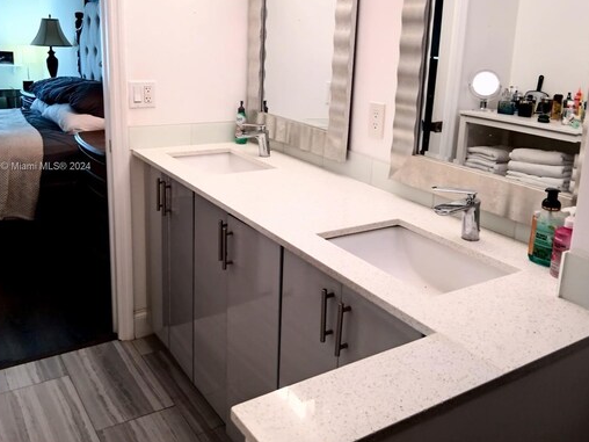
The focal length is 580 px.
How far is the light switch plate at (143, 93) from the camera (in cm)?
243.0
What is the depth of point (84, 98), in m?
4.383
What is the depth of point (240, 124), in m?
2.686
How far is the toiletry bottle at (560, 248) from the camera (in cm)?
131.7
